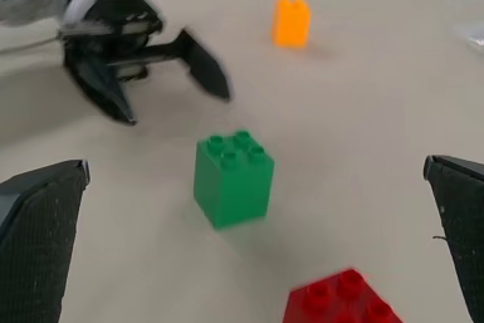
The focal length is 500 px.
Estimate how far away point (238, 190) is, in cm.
26.0
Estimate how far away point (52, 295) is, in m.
0.081
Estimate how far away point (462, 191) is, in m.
0.091
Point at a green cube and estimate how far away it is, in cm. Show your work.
Location: (234, 166)
Opposite edges: (233, 135), (233, 224)
Apparent size = 224 − 135 = 89 px
Physical size ≈ 4.9 cm
Distance from the camera = focal length × physical size ÷ apparent size = 500 × 4.9 ÷ 89 = 27.5 cm
